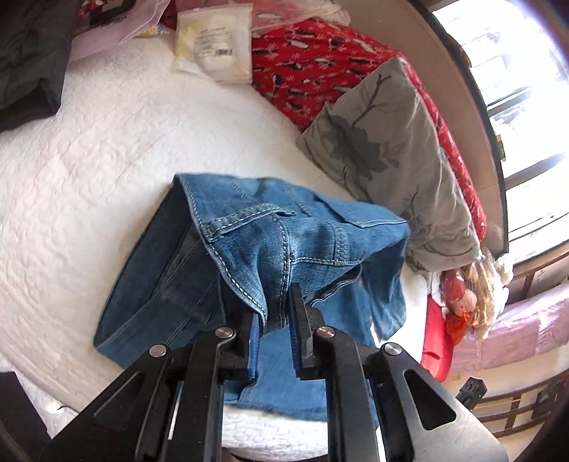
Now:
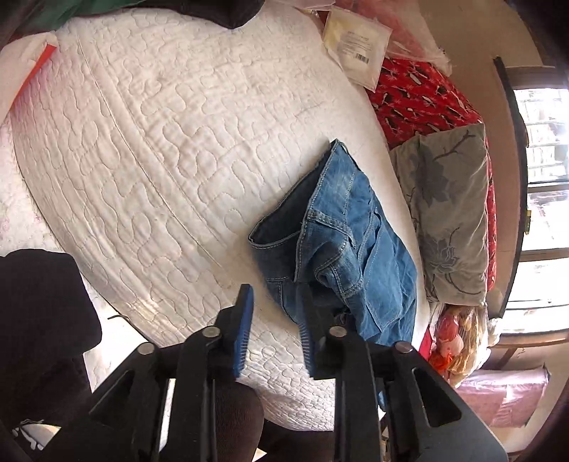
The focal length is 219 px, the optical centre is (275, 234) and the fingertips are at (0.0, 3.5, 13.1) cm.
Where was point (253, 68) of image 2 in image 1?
[69, 151]
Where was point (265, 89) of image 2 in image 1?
[81, 168]
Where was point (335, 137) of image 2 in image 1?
[178, 171]
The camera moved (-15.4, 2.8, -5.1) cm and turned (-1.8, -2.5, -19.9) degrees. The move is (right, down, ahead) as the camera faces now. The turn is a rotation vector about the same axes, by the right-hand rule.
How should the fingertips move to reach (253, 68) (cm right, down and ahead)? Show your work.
Same point in image 1: (69, 151)
Lens distortion: too large to triangulate
Estimated depth ~ 20.6 cm
Right of the camera ~ -2.7 cm
Down from the camera ~ -19.8 cm
From the fingertips = (right, down, depth) - fingertips = (-2.7, -19.8, 20.6) - (0.0, 3.5, 13.1) = (-2.7, -23.3, 7.5) cm
Is that point where the fingertips would close? no
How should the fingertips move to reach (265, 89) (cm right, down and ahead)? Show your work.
Same point in image 1: (81, 168)
Lens distortion: too large to triangulate
Estimated depth ~ 21.5 cm
Right of the camera ~ -1.2 cm
Down from the camera ~ -16.9 cm
From the fingertips = (right, down, depth) - fingertips = (-1.2, -16.9, 21.5) - (0.0, 3.5, 13.1) = (-1.2, -20.4, 8.4) cm
Is that point where the fingertips would close? no
